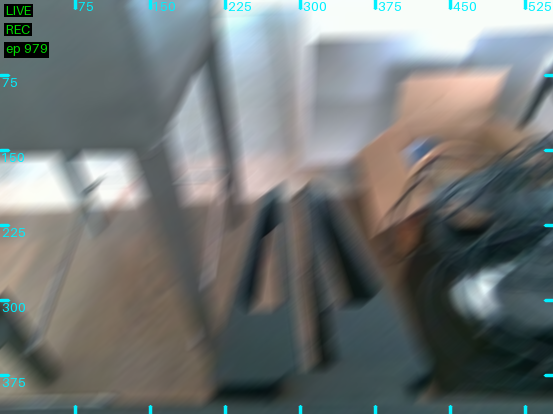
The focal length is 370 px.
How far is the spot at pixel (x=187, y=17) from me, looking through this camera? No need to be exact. 53 cm
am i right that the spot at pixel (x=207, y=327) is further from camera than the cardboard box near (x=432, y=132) No
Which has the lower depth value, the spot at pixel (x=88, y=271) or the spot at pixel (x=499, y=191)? The spot at pixel (x=499, y=191)
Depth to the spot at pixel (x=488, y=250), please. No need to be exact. 54 cm
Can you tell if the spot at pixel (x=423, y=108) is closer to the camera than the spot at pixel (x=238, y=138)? Yes
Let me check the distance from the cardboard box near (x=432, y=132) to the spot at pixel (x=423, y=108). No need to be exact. 8 cm
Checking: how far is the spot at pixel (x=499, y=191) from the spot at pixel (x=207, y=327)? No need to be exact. 52 cm
